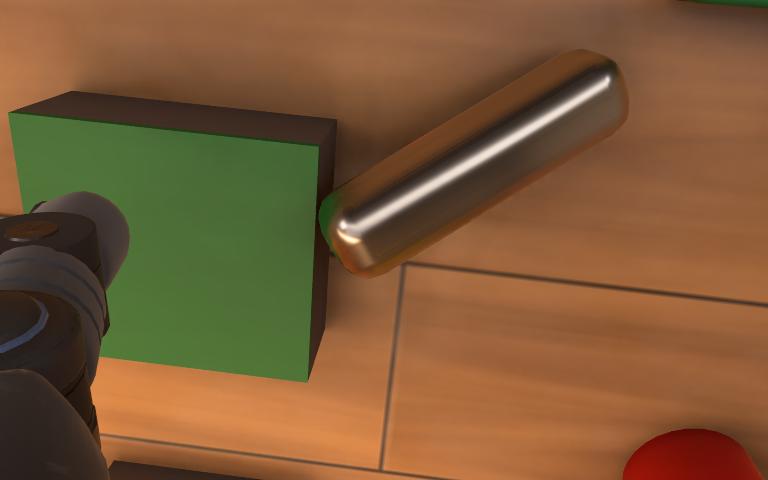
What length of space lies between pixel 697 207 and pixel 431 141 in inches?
4.38

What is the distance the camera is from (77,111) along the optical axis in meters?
0.208

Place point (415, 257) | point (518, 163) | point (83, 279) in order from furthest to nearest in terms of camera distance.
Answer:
point (415, 257) → point (518, 163) → point (83, 279)

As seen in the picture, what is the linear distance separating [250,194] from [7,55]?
11.2 cm

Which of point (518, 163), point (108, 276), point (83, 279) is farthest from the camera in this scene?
point (518, 163)

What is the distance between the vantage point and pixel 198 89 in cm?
23.0

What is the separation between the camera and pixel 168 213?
20.9 cm

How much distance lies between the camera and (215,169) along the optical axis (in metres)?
0.201

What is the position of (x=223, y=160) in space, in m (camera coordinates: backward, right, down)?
(-0.200, -0.051, -0.025)

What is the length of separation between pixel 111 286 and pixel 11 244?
10.3cm

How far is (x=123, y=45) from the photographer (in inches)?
8.88

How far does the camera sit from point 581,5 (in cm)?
20.7

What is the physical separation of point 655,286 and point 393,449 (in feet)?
0.447

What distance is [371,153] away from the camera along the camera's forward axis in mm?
234

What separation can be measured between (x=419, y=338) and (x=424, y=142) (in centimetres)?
10.2

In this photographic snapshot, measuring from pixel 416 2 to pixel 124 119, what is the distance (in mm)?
104

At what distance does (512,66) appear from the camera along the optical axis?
217mm

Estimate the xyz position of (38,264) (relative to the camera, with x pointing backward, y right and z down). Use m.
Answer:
(-0.115, -0.063, 0.004)

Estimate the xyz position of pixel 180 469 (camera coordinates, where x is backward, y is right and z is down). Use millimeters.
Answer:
(-305, -99, 112)

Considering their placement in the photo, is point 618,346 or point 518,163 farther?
point 618,346

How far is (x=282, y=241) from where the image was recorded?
20.9 centimetres

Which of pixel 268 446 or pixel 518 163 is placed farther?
pixel 268 446

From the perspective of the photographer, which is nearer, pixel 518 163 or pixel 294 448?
pixel 518 163
